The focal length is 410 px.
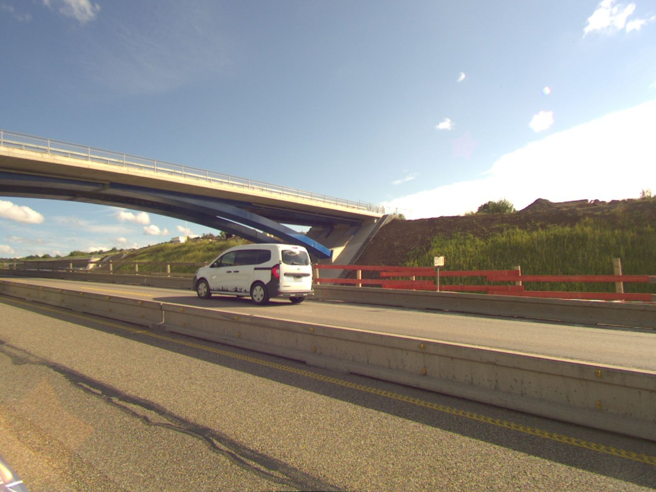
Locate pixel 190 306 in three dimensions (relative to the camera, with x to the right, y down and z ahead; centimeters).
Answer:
(-378, 163, 1105)

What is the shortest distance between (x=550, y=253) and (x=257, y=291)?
3585 cm

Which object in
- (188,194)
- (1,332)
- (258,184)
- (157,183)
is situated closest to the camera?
(1,332)

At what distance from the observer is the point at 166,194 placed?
34702 millimetres

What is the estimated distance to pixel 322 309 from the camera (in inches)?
443

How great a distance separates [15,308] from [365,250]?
44413 mm

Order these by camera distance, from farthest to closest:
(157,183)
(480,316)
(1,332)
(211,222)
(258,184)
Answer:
(211,222) > (258,184) > (157,183) > (480,316) > (1,332)

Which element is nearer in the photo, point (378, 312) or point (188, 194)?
point (378, 312)

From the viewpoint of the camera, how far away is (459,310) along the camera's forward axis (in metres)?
11.1

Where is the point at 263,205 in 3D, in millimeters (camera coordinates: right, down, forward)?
(-6929, -4272, 43593)

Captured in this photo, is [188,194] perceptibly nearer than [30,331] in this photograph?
No

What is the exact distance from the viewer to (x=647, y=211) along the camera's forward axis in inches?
1574

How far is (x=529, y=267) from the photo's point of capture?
38372mm

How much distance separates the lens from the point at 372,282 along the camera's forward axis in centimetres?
1434

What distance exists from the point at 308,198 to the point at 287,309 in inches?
1451

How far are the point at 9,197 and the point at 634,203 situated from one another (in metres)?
55.7

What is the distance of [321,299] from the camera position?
33.9ft

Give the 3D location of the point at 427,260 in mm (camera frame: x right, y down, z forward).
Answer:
(10886, 1616, 45769)

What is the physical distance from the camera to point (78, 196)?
33087 mm

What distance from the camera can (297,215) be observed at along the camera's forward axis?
4874cm

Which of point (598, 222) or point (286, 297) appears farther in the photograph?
point (598, 222)

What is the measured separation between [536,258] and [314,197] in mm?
23610

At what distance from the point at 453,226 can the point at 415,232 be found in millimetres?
4705
